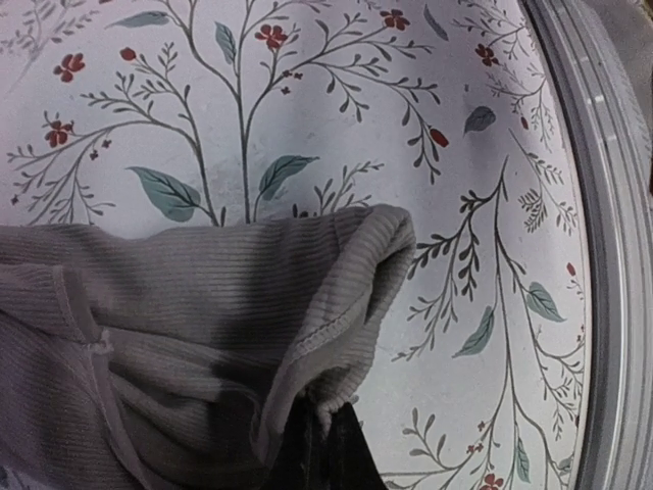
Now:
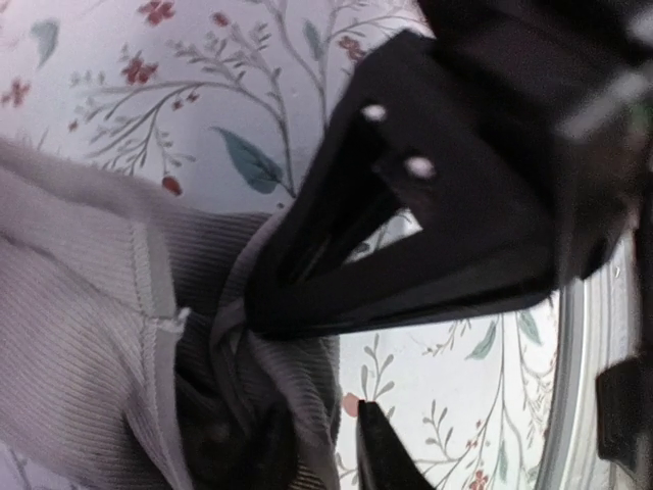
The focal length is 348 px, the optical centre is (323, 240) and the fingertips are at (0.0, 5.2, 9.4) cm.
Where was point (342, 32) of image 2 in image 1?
[259, 22]
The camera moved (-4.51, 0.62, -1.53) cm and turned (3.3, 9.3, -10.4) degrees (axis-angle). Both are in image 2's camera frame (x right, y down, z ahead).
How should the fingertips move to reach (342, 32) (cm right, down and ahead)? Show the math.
Same point in image 1: (259, 22)
Lens distortion: significant, but it mostly cancels in the depth
Without the rotation = (259, 22) rotated by (-3.3, -9.3, 10.4) degrees = (241, 29)
Disparity in x = 241 - 342 = -101 px
Pixels from centre = 241 - 323 = -82 px
Depth = (focal length * move right - pixels from centre * move ahead) / disparity = (348 * (-4.51) - (-82) * (-1.53)) / (-101) = (-1569.48 - 125.46) / (-101) = -1694.94 / (-101) = 16.8 cm
Right of the camera ≈ 1.0 cm
Down from the camera ≈ -11.4 cm
From the fingertips = (right, down, depth) - fingertips = (1.0, -11.4, 16.8) - (0.0, 5.2, 9.4) = (1.0, -16.6, 7.4) cm
Between the fingers? no
